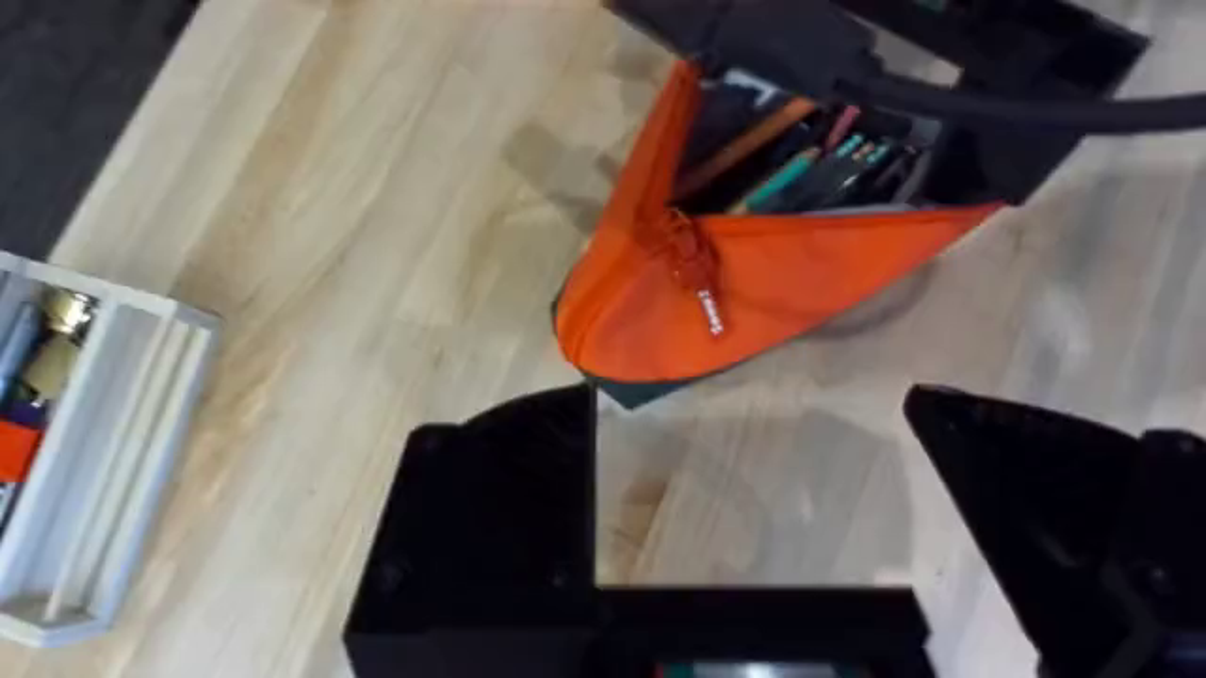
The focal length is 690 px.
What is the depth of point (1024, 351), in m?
0.359
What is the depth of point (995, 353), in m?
0.360
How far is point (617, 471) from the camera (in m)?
0.368
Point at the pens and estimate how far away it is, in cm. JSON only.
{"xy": [809, 161], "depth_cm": 35.3}
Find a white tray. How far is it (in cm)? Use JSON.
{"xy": [87, 452], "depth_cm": 37.6}
